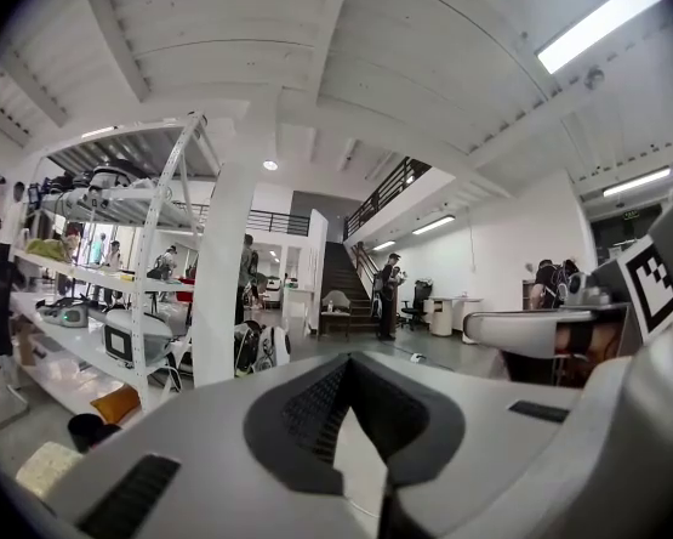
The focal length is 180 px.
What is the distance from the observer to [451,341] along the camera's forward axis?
2592mm

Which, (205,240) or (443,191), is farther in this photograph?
(443,191)

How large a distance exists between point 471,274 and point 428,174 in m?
1.920

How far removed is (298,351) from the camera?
199.6cm

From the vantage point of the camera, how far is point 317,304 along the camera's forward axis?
2845mm

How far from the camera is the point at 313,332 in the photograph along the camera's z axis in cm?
287.0

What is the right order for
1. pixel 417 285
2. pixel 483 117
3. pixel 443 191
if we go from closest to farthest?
1. pixel 483 117
2. pixel 443 191
3. pixel 417 285

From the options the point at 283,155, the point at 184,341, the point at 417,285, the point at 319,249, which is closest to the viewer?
the point at 184,341

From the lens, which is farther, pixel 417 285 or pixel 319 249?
pixel 417 285

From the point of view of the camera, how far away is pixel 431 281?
385.5 centimetres

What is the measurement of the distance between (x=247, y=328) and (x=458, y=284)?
3524 mm

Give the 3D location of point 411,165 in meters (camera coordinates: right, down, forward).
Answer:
(1.556, -2.152, 3.323)

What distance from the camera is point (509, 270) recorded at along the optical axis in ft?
7.029

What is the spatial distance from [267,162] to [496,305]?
22.597ft

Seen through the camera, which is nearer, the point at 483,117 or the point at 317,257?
the point at 483,117

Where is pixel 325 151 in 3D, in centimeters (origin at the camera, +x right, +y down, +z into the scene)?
(-37.8, -396.2, 547.4)

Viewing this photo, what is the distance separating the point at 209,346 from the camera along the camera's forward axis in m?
0.929

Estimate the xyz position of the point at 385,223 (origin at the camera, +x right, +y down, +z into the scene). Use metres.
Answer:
(1.064, -0.999, 3.868)

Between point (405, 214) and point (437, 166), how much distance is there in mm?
1561

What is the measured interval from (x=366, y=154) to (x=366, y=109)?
4.790 m

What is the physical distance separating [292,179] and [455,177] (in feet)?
19.190

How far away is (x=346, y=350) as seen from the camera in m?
2.199

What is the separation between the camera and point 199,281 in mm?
937
